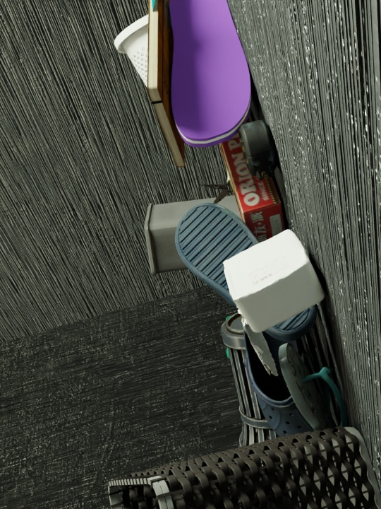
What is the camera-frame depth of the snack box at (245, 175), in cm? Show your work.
Opposite edges: (242, 124), (272, 236)
Real size across the view ≈ 18.1 cm
Size in pixels = √((272 - 242)² + (236 - 124)²) = 116 px
Focal length ≈ 650 px
Distance = focal length · real size / size in pixels = 650 · 18.1 / 116 = 101.4 cm
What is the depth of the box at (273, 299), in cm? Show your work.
Opposite edges: (223, 262), (277, 375)
Real size across the view ≈ 14.5 cm
Size in pixels = √((277 - 223)² + (375 - 262)²) = 125 px
Distance = focal length · real size / size in pixels = 650 · 14.5 / 125 = 75.4 cm
